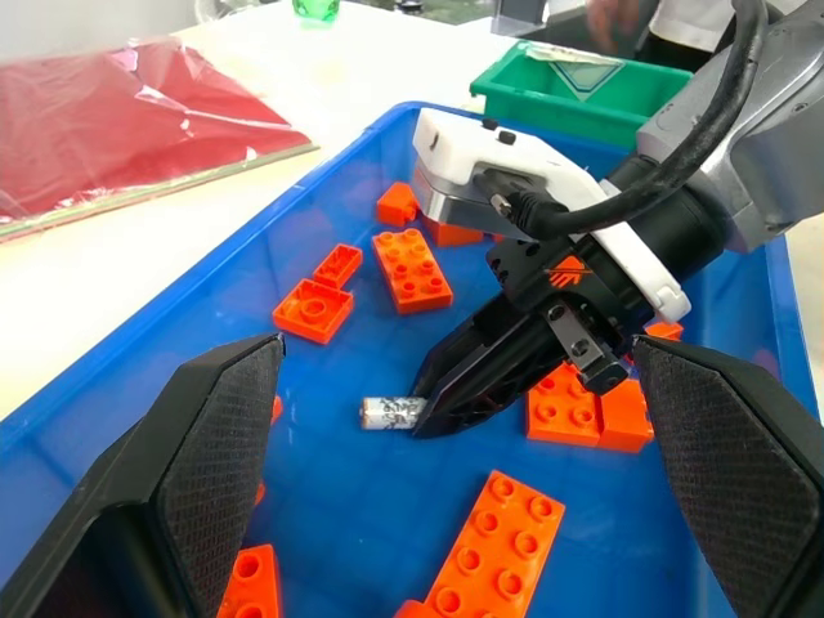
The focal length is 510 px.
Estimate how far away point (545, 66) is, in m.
0.42
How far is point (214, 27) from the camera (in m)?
0.61
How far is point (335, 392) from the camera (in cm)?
23.4
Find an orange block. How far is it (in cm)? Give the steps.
Position in the image: (419, 286)
Edges: (387, 280), (435, 262)
Size in the image = sqrt((435 - 387)**2 + (280 - 262)**2) = 51 px
Real size ~ 2.9 cm
Depth = focal length * real size / size in the image = 510 * 2.9 / 51 = 29.0 cm
